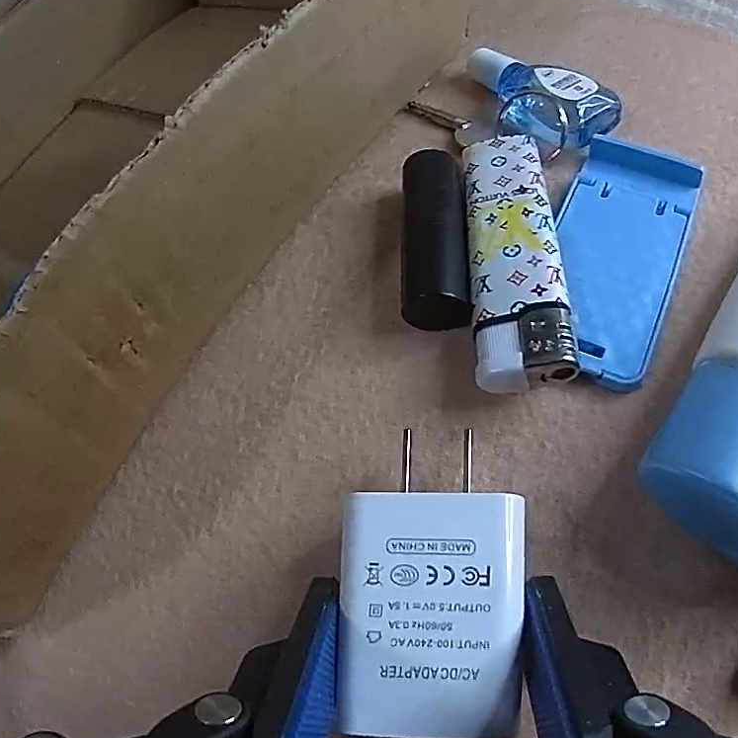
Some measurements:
### how far apart the cardboard box at (192, 244) and the lighter at (516, 266)
1. 5.4 centimeters 2. 10.7 centimeters 3. 7.6 centimeters
3.

### Not the length, the width: how wide is the lighter at (516, 266) (centimetres)?
2.2 centimeters

### From the camera, how far is the cardboard box at (192, 244)?
1. 12.6 centimeters 2. 19.1 centimeters 3. 8.4 centimeters 4. 28.8 centimeters
1.

